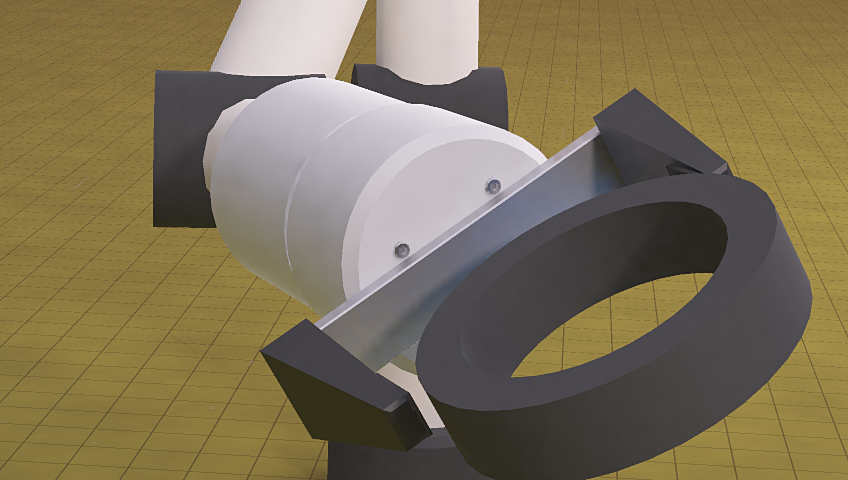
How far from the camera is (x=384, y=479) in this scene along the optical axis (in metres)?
0.941

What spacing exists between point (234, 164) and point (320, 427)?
135mm

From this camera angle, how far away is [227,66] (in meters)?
0.817

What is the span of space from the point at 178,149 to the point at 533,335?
0.750 feet

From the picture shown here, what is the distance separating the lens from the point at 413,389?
3.107 ft

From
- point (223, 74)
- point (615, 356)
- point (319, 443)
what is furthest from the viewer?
point (319, 443)

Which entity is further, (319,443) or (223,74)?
(319,443)

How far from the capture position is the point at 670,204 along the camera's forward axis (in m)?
0.585

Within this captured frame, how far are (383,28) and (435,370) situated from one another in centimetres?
39.2

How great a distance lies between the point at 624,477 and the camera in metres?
1.007

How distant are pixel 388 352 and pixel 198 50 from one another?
6.168 ft

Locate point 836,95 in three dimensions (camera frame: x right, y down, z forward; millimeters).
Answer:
(440, -154, 2314)

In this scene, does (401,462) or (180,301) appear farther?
(180,301)

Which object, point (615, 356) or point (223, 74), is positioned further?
point (223, 74)

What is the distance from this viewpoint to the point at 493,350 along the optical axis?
590 mm

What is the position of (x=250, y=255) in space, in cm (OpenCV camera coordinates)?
(-5.8, 0.5, 72.0)

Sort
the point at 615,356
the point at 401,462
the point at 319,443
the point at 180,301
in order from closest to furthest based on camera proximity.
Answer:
1. the point at 615,356
2. the point at 401,462
3. the point at 319,443
4. the point at 180,301

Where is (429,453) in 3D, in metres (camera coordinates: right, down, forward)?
(0.002, 0.092, 0.937)

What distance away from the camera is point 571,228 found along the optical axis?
599 mm

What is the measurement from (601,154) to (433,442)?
1.028 ft

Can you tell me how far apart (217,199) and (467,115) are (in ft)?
0.687

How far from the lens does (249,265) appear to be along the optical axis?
0.734 m

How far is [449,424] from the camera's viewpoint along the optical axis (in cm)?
55.6
